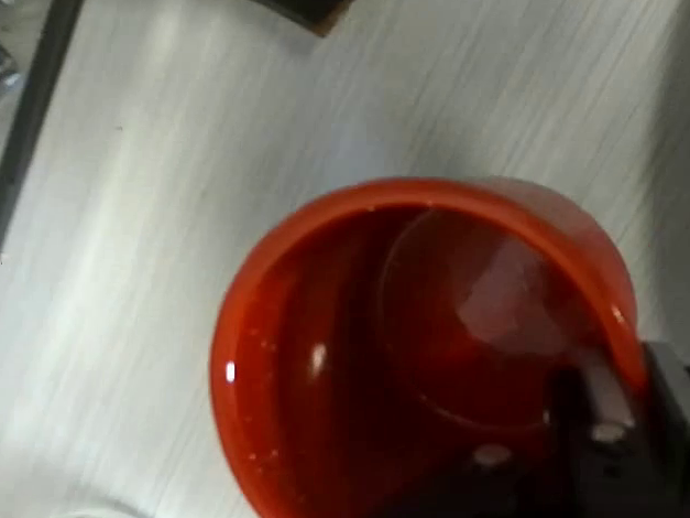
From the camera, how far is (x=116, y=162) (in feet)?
1.07

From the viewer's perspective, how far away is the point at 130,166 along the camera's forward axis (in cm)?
32.6

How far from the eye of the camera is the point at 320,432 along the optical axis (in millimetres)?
205

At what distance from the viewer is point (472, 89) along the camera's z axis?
27.0 centimetres

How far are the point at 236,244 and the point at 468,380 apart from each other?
11.9 centimetres

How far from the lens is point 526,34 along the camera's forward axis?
261mm

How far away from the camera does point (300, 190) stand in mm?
300

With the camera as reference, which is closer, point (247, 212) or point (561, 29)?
point (561, 29)

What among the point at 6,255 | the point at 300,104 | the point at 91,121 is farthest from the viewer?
the point at 6,255

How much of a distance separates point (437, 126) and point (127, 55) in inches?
4.78

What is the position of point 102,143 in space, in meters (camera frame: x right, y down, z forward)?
(-0.090, -0.043, 0.329)

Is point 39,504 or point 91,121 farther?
point 39,504

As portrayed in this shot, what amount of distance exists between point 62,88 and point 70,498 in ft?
0.56

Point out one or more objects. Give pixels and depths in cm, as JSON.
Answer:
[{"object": "small red cup", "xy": [418, 341], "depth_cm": 23.3}]

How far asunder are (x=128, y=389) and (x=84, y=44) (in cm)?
13.4

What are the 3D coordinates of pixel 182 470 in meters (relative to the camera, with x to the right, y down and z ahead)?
(-0.065, 0.086, 0.339)

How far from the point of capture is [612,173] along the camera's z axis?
0.840ft

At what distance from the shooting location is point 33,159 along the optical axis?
0.34 metres
